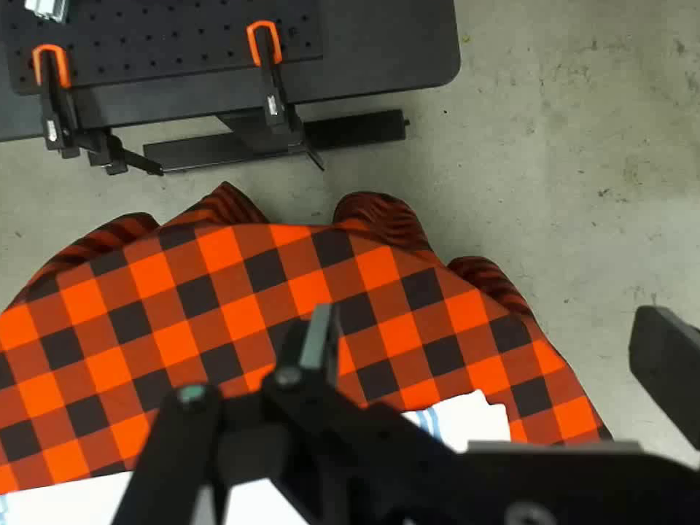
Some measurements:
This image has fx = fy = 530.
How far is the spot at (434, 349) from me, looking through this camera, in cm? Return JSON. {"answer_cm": 60.4}
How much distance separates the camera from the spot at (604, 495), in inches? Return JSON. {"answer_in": 3.3}
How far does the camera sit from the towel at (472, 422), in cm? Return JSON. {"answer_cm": 60.4}
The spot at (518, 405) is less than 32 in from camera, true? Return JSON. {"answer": true}
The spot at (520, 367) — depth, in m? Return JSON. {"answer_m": 0.601}
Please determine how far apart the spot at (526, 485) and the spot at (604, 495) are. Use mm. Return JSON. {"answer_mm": 14}
